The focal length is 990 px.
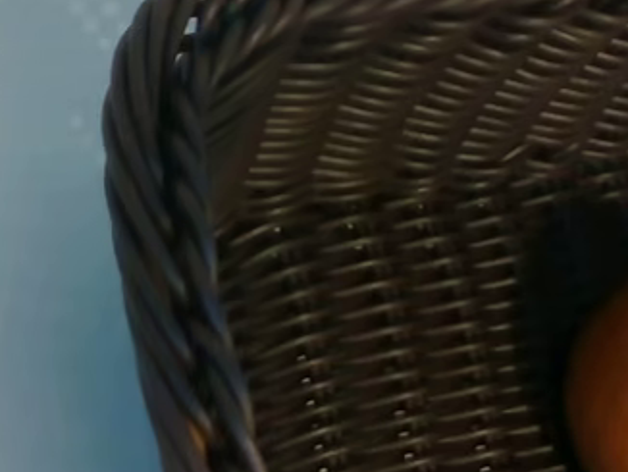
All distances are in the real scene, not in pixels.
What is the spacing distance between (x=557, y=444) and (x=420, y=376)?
23 millimetres

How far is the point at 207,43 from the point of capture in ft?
0.31

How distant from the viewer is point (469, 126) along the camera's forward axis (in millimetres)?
126

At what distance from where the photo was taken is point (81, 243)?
0.13 metres

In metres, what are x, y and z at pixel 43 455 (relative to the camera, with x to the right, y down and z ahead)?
(-0.034, 0.027, 0.125)

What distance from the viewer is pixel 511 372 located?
0.14 metres

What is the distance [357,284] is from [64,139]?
0.140 feet

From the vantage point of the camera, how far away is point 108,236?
13.1cm

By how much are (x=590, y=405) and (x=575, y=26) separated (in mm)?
52

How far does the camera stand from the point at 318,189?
129 mm

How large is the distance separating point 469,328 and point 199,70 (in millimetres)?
60

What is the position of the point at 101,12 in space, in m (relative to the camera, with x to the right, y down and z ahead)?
(-0.028, -0.030, 0.133)

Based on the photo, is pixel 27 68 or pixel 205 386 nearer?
pixel 205 386

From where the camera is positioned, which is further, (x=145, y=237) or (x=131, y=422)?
(x=131, y=422)

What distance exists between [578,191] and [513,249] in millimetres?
13

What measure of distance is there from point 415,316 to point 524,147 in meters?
0.03

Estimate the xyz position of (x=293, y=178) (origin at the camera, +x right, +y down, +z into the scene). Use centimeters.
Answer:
(-0.3, -0.7, 12.6)

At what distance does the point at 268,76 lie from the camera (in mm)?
104

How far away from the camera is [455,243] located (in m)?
0.14

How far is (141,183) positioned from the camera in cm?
9.3

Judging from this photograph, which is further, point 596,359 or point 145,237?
point 596,359
